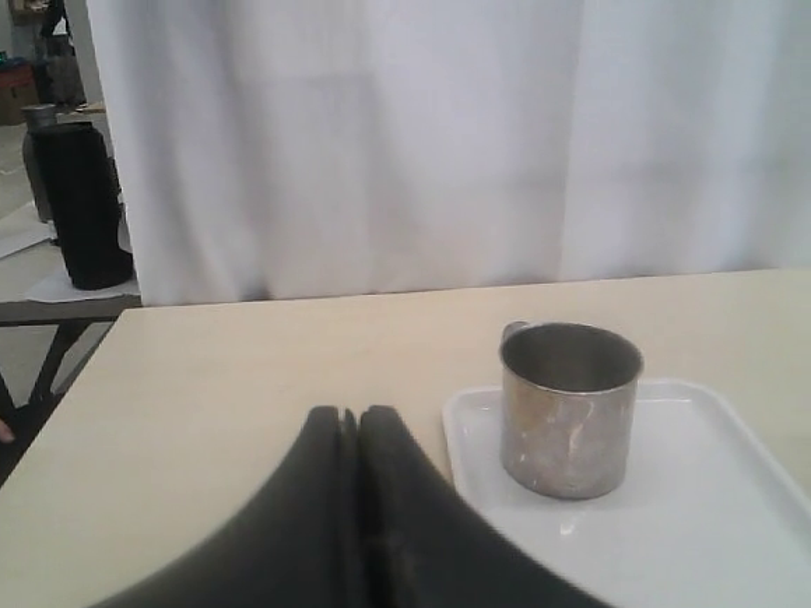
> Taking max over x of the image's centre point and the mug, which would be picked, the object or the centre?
the object
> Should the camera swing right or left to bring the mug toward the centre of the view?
right
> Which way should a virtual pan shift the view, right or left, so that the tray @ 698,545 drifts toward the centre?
right
